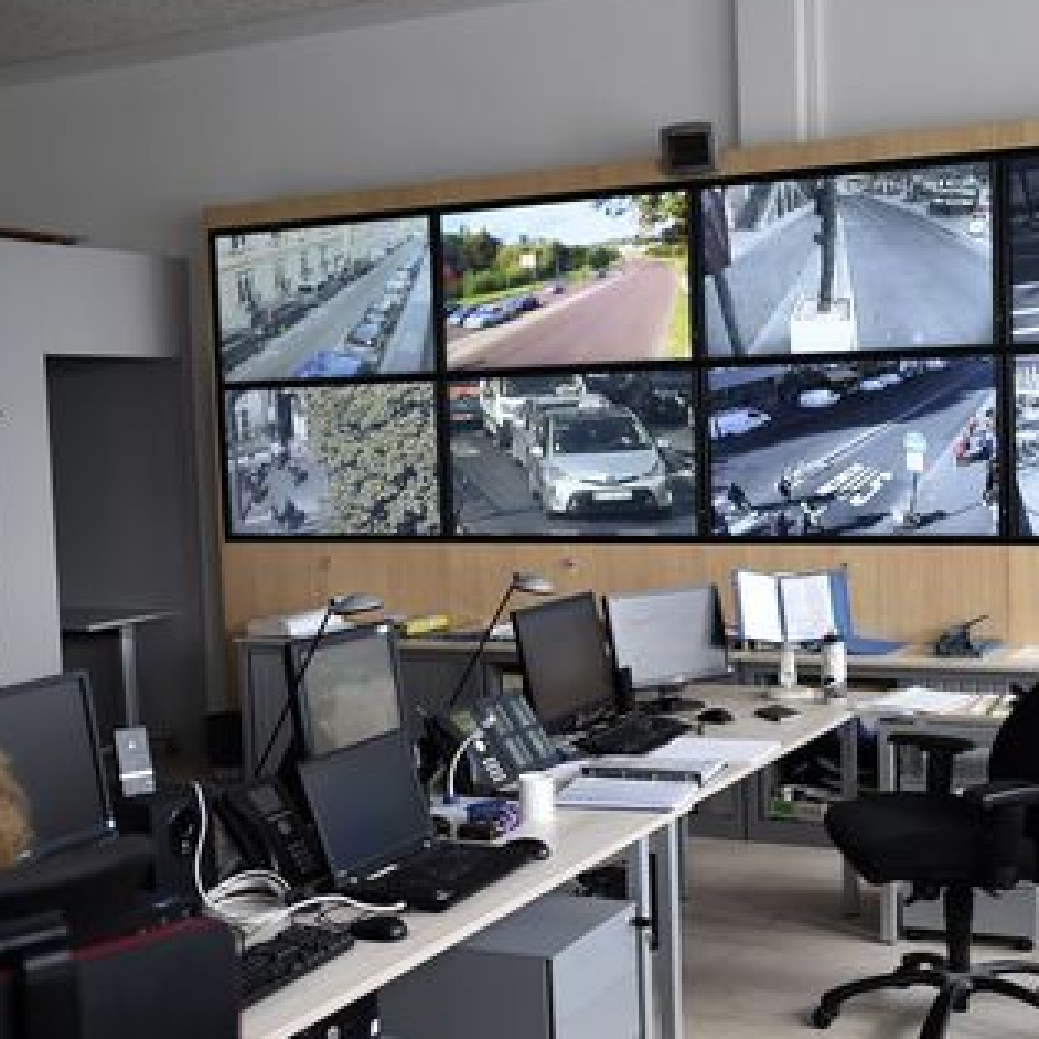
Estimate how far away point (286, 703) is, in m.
3.484
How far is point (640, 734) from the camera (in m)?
4.535
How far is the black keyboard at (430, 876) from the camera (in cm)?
317.2
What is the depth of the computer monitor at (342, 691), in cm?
367.8
